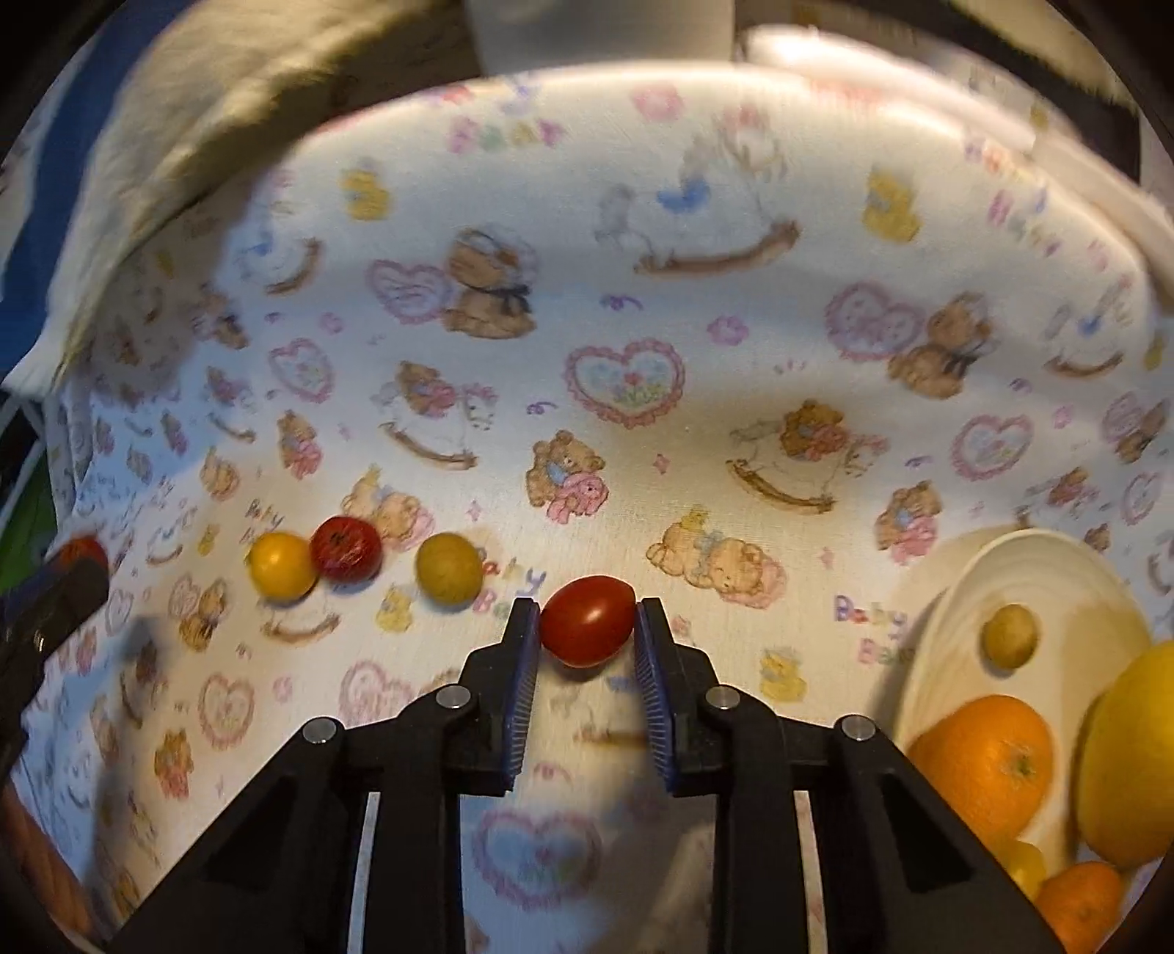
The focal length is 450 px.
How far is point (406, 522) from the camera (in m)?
0.170
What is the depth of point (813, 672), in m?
0.123
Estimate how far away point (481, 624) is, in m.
0.143
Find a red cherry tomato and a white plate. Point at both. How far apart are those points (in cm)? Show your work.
Red cherry tomato: pixel (588, 621), depth ≈ 11.3 cm
White plate: pixel (954, 624), depth ≈ 11.0 cm
Offset in the image plane ≈ 12.5 cm
Depth offset = 11.3 − 11.0 = 0.3 cm
Straight-line distance = √(offset in the image plane² + depth offset²) = √(12.5² + 0.3²) = 12.5 cm
